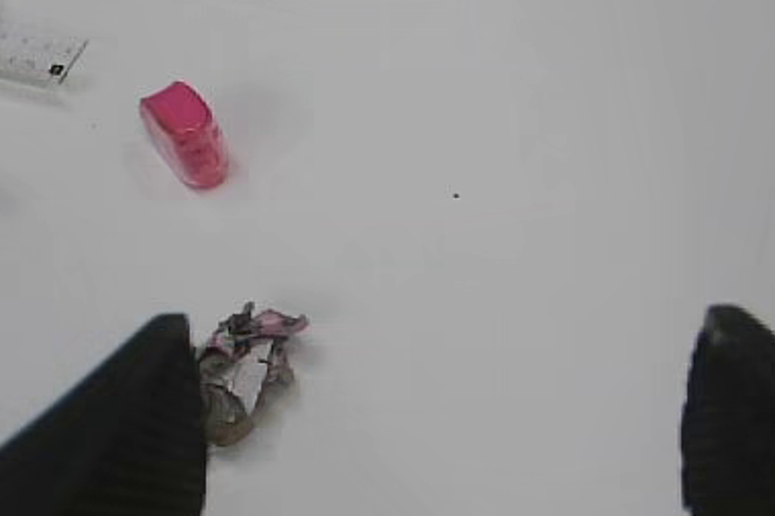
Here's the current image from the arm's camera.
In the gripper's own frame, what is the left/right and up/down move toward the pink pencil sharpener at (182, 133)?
9 centimeters to the left and 8 centimeters down
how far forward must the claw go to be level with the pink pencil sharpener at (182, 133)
24 centimeters
